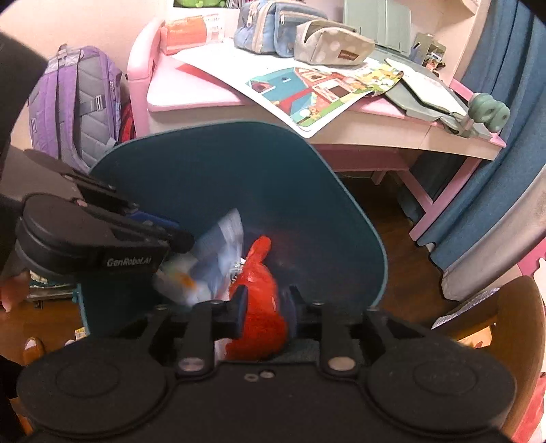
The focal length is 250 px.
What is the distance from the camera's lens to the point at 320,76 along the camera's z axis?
1.066ft

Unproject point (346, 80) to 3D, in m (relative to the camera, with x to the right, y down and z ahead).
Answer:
(0.123, -0.237, 0.335)

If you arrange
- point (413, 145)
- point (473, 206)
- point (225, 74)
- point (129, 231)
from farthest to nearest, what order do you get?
point (473, 206) → point (413, 145) → point (225, 74) → point (129, 231)

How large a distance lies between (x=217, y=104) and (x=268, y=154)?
0.107m

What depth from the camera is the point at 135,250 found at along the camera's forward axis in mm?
113

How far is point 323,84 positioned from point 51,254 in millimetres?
362

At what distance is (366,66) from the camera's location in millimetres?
443

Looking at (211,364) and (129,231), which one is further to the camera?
(129,231)

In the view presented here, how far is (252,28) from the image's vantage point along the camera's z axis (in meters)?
0.321

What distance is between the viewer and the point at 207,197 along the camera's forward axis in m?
0.306

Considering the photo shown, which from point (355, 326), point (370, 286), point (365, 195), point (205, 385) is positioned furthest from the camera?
point (365, 195)

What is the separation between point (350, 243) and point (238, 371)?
18.8 centimetres

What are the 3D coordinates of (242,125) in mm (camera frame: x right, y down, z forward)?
(-28, -113, 253)

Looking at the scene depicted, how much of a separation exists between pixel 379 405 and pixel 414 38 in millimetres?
1149

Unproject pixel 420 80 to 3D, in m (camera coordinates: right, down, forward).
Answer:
(0.373, -0.372, 0.461)

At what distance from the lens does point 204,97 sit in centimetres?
29.3

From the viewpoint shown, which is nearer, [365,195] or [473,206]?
[473,206]

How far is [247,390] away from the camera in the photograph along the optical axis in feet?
0.161

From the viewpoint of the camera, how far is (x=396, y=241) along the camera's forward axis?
1.166 metres

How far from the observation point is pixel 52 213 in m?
0.082

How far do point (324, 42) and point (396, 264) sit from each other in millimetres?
1025

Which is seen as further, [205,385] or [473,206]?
[473,206]

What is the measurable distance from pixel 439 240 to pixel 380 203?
1.272 ft
